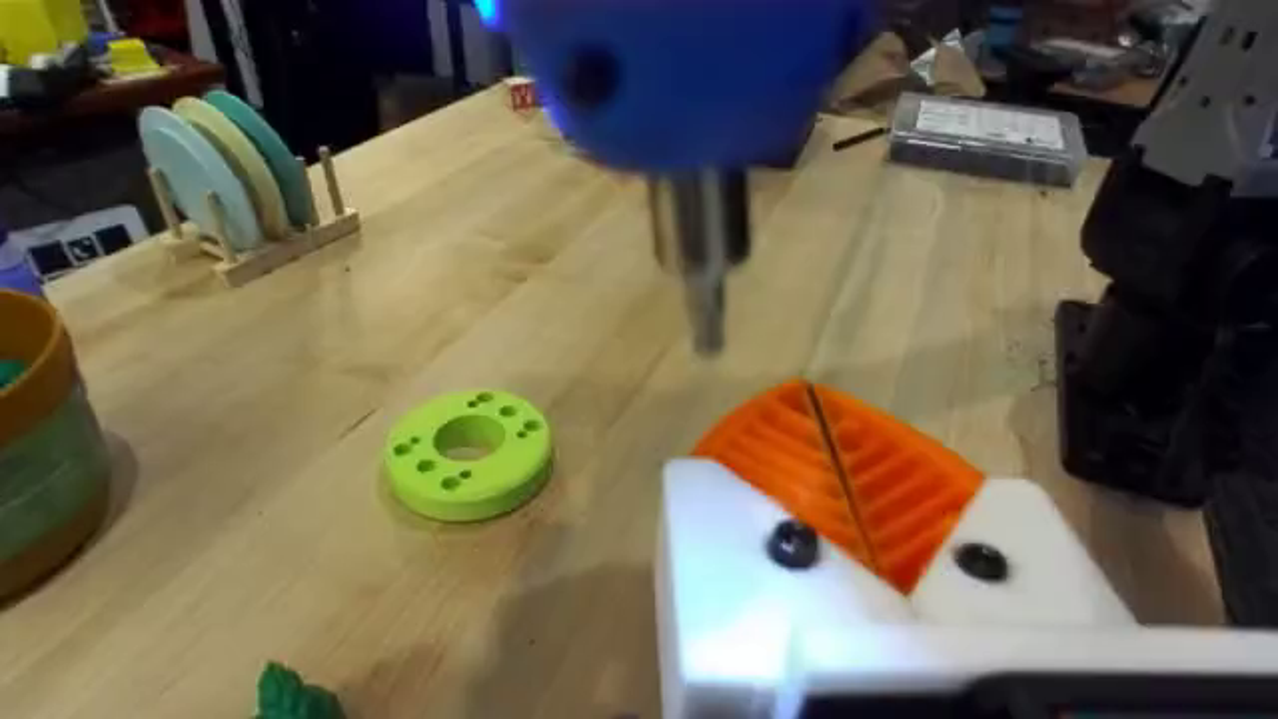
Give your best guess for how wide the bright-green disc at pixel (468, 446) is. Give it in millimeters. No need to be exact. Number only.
86
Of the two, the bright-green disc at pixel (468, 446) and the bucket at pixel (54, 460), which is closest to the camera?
bucket
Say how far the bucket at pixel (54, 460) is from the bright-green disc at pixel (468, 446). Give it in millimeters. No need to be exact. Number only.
185
